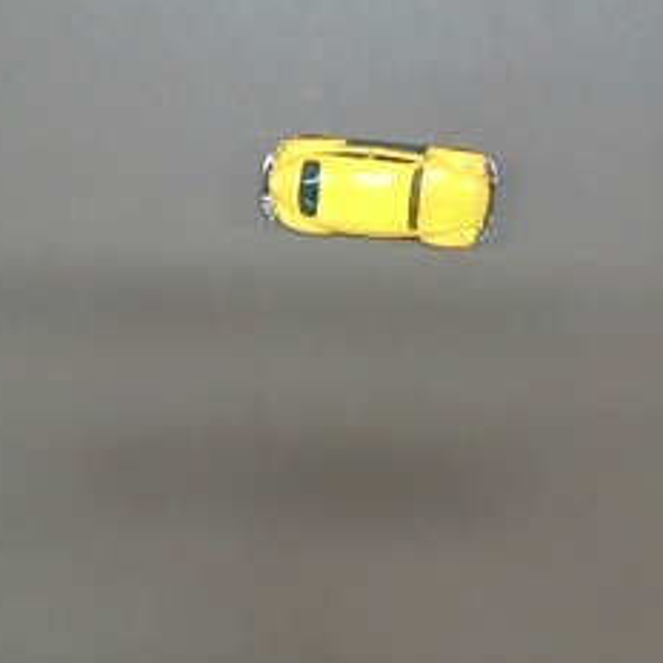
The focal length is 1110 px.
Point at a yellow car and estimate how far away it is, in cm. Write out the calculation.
Location: (330, 187)
Edges: (265, 181), (492, 201)
Size in the image = √((492 - 265)² + (201 - 181)²) = 228 px
Actual size ≈ 10.9 cm
Depth = focal length × actual size / size in the image = 1110 × 10.9 / 228 = 53.1 cm
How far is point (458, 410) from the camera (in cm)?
57.3
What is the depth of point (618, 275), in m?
0.560
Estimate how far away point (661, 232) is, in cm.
55.6
